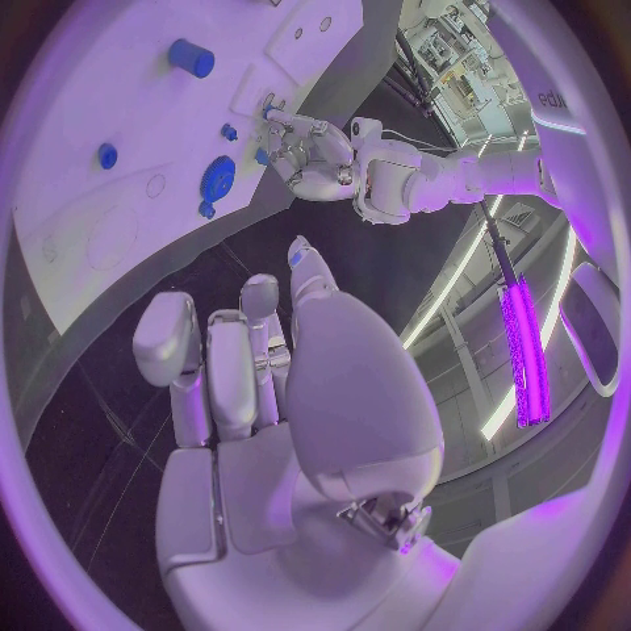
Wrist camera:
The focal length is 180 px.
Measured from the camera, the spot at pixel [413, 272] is one hundred sixteen centimetres away.
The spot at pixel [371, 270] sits one hundred fourteen centimetres from the camera.
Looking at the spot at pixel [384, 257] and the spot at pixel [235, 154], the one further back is the spot at pixel [384, 257].
